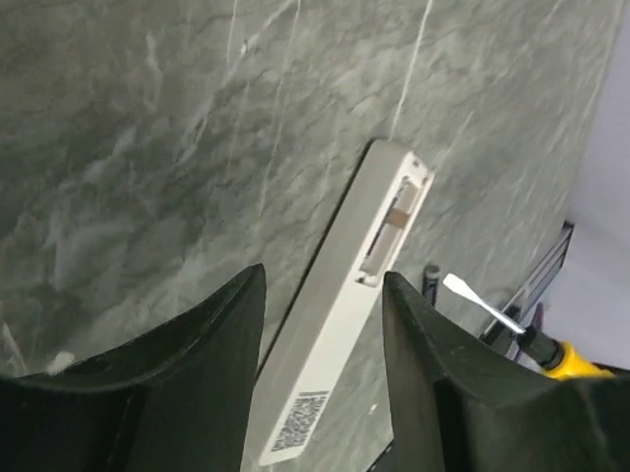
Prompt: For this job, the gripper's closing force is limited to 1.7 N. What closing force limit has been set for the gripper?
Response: The gripper's closing force is limited to 1.7 N.

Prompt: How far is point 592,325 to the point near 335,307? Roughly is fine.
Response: 0.66 m

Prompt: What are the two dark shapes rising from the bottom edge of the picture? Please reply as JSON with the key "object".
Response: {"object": "black gripper fingers"}

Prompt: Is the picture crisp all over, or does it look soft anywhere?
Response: The picture is somewhat soft overall, and fine details such as the patterned label are not crisp.

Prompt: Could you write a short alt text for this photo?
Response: A long, pale bar with a recessed slot lies on a grey-green marbled surface, with black gripper fingers reaching in from below.

